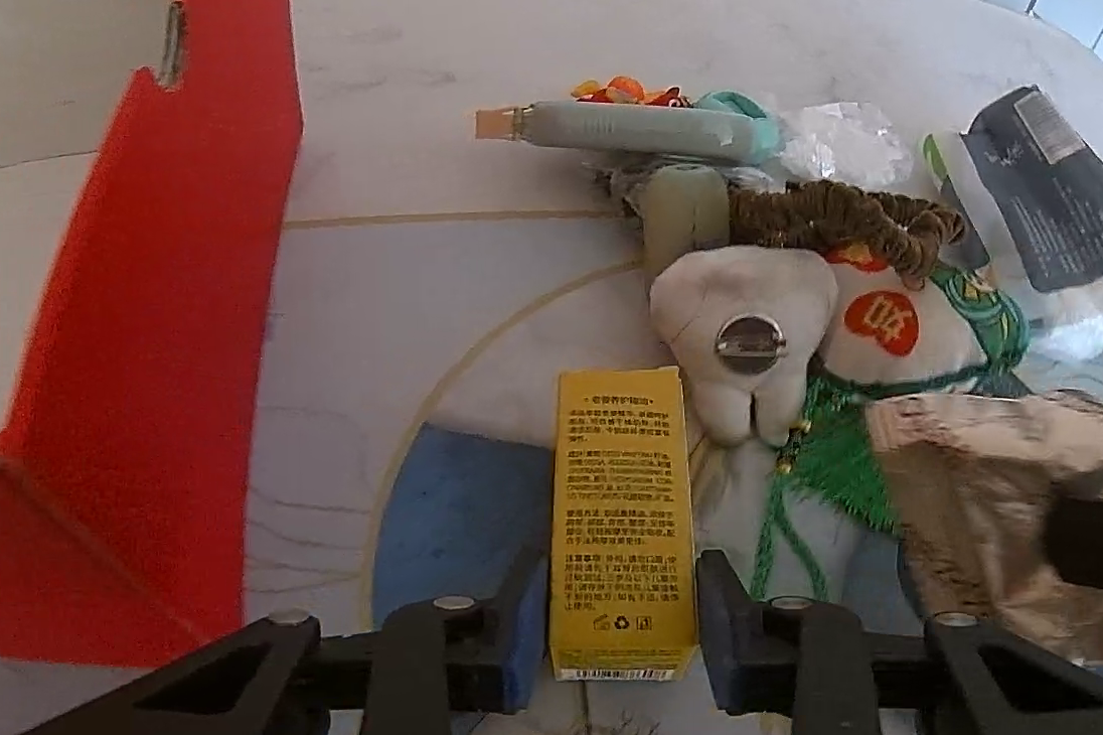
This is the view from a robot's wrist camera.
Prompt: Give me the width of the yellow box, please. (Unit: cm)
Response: 3.0 cm

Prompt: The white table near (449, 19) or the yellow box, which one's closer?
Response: the yellow box

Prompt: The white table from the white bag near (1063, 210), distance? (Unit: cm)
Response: 29.3 cm

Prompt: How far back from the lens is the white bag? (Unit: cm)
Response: 25.8 cm

